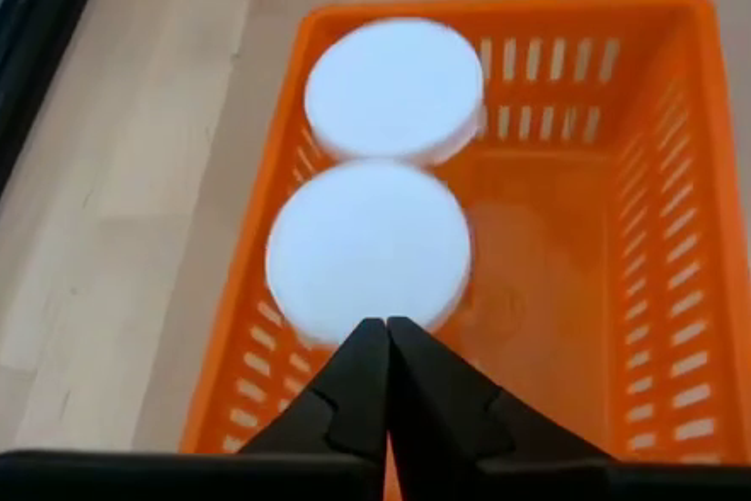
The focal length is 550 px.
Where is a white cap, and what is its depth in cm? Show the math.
Pixel: (370, 236)
Edge pixels: (266, 266), (467, 233)
Size in the image = √((467 - 266)² + (266 - 233)²) = 204 px
Physical size ≈ 4.5 cm
Distance = focal length · physical size / size in the image = 550 · 4.5 / 204 = 12.1 cm
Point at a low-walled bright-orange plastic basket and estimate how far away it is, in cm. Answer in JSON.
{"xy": [601, 321], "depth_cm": 16.6}
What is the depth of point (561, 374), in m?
0.162
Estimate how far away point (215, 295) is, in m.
0.200
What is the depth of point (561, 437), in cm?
6.1
